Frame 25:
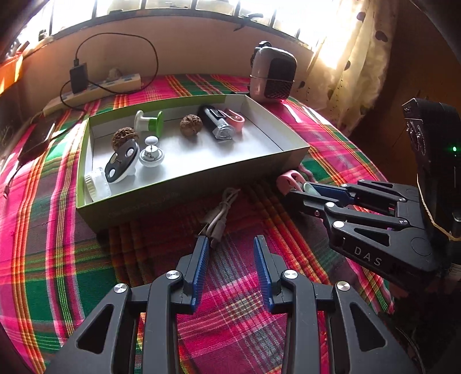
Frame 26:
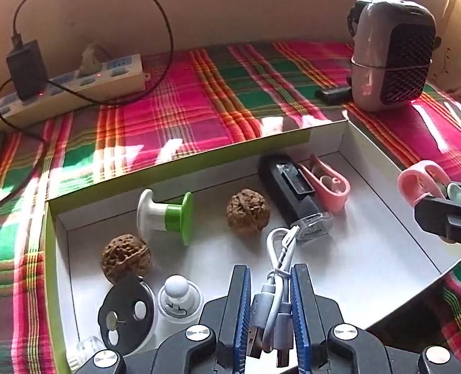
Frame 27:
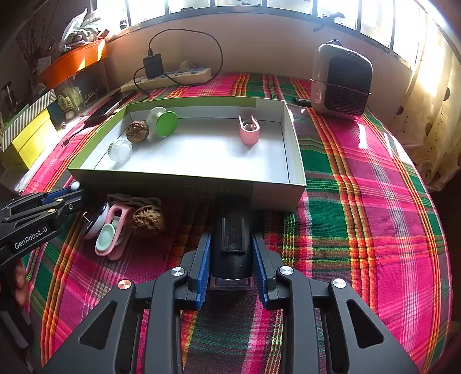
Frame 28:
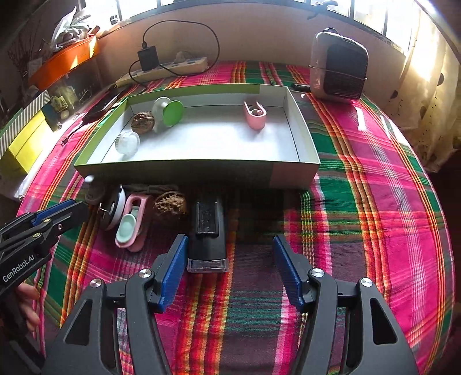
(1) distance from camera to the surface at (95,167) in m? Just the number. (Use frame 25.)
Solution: 0.149
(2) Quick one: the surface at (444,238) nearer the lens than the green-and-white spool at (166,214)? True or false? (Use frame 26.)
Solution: true
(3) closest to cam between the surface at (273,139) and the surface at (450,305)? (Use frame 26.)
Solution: surface at (450,305)
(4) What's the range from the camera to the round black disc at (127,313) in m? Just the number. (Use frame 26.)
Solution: 0.142
